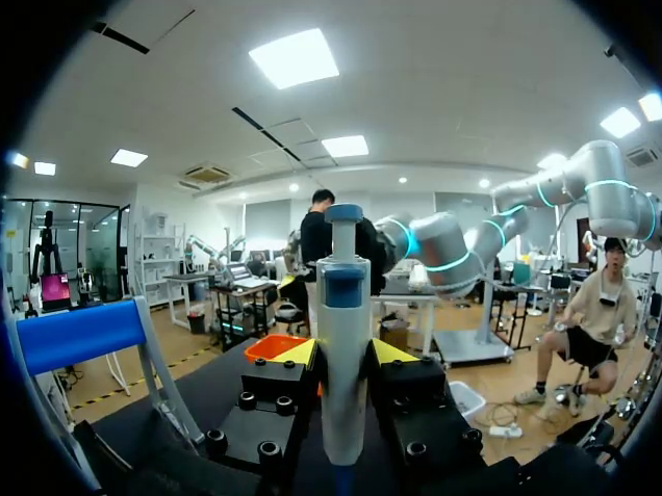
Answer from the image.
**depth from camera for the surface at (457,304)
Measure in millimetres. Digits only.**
3841

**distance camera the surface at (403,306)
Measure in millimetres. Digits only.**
2895

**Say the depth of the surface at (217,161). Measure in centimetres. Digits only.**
319.0

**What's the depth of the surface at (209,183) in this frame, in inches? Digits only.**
164.1

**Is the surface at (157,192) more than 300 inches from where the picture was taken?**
No.

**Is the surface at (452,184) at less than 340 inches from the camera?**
Yes.

